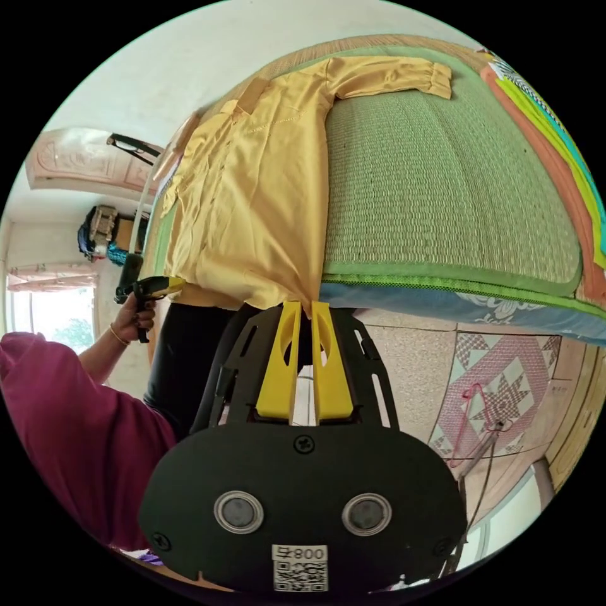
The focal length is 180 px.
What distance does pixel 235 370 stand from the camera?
0.07 metres

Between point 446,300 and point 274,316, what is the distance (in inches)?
7.10

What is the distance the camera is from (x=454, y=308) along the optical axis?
0.16 meters

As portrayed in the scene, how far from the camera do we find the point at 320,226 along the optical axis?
200 mm

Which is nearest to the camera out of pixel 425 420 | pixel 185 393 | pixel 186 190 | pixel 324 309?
pixel 324 309

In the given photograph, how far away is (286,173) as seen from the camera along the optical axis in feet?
0.77

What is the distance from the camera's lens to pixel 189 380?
1.138 ft

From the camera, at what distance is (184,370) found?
34.7cm

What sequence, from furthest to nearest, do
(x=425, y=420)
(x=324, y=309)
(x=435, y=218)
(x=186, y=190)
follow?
(x=425, y=420)
(x=186, y=190)
(x=435, y=218)
(x=324, y=309)

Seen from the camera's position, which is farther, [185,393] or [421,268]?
[185,393]

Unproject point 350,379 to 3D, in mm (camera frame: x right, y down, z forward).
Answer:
(19, 30, 70)

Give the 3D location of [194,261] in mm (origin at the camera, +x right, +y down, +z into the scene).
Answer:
(-264, -109, 363)

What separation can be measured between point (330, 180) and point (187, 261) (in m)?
0.38

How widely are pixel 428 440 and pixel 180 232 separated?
1.30m

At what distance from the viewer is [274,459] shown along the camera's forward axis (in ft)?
0.13

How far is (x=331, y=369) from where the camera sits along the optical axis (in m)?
0.07

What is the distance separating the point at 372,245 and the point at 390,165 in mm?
114

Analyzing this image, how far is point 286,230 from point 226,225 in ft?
0.52

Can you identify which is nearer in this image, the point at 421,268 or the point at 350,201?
the point at 421,268

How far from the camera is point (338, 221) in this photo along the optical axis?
20.0cm

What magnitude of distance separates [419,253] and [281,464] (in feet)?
0.64

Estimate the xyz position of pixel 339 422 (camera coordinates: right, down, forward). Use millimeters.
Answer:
(13, 44, 58)

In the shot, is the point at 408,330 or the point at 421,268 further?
the point at 408,330
